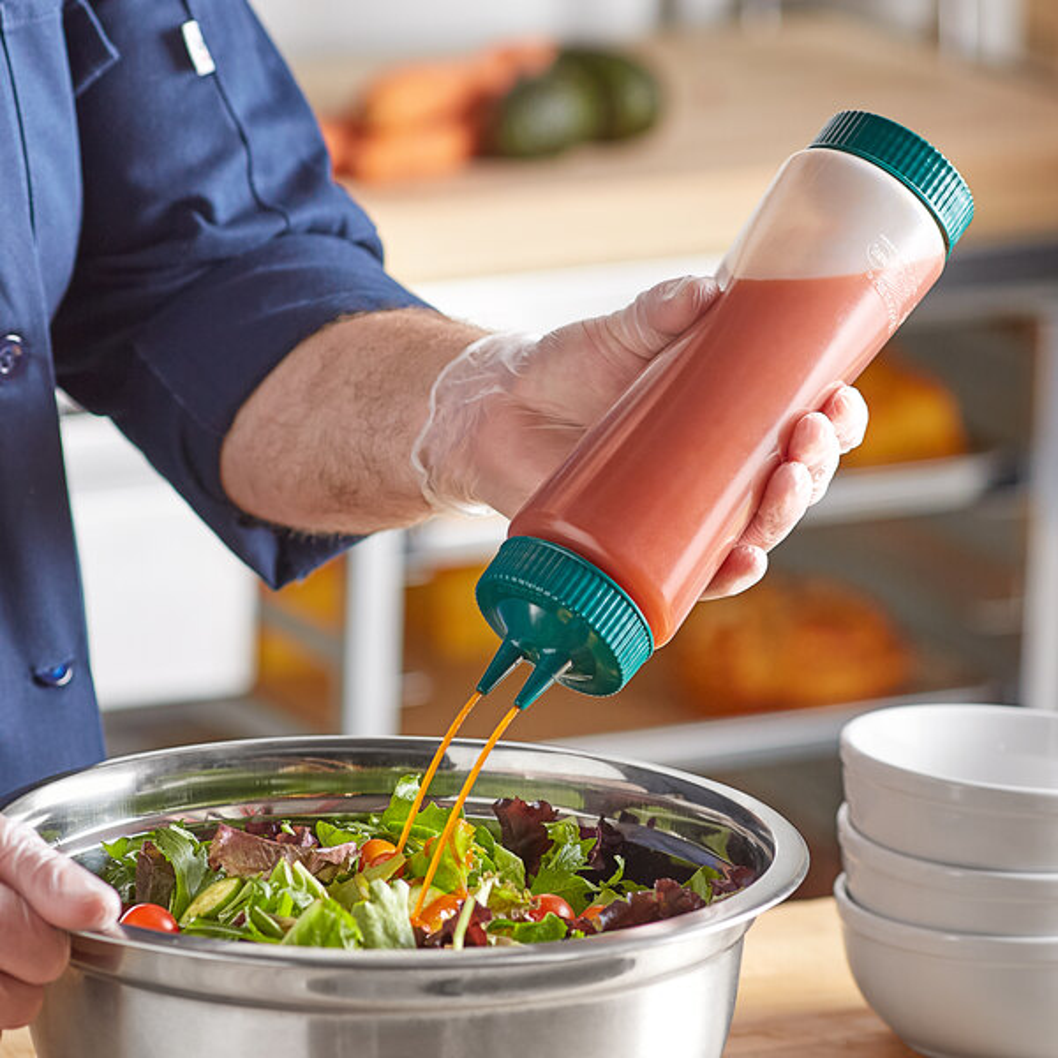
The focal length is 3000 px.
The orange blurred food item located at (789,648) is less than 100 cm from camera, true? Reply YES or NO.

NO

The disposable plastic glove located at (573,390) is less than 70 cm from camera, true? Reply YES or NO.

NO

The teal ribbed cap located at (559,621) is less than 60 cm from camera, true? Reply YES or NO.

NO

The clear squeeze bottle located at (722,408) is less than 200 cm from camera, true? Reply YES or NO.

YES

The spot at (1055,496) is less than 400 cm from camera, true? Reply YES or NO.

YES

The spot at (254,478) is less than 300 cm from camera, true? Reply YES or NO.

YES

